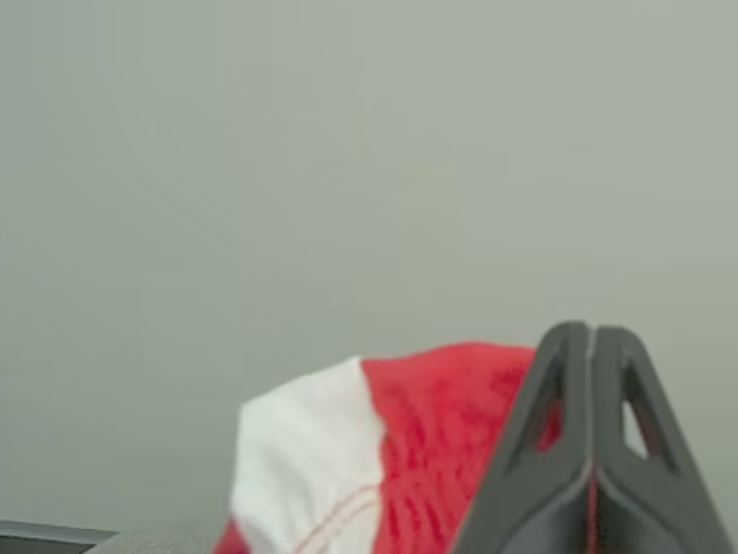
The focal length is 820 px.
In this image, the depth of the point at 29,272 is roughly 0.629 m.
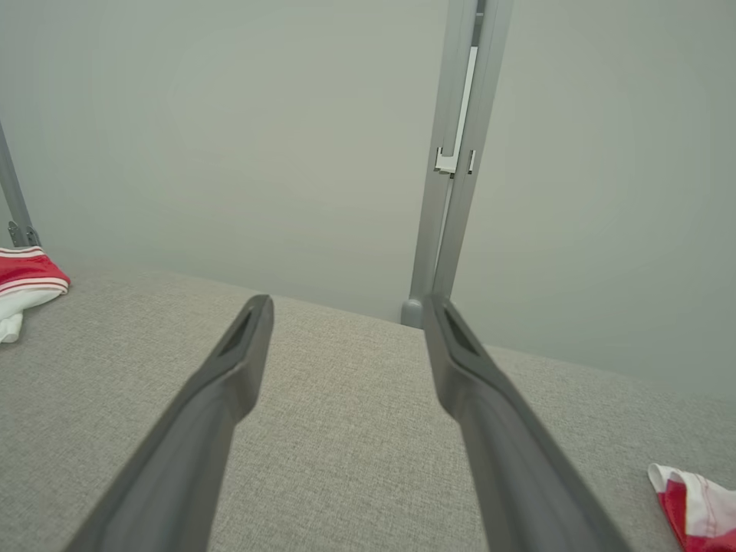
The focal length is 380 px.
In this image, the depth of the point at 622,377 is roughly 0.332 m.
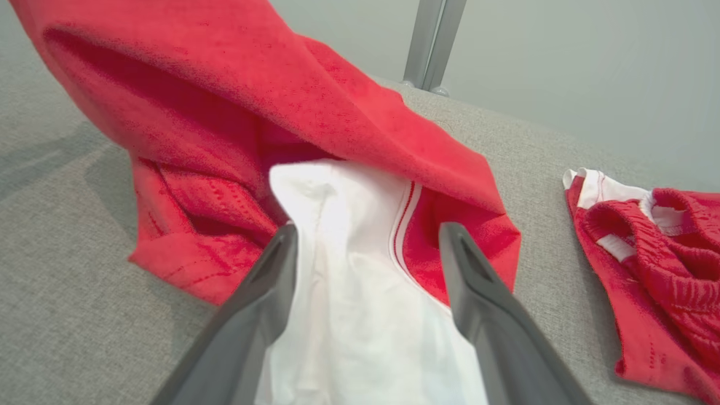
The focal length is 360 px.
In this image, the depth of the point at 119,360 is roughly 0.136 m.
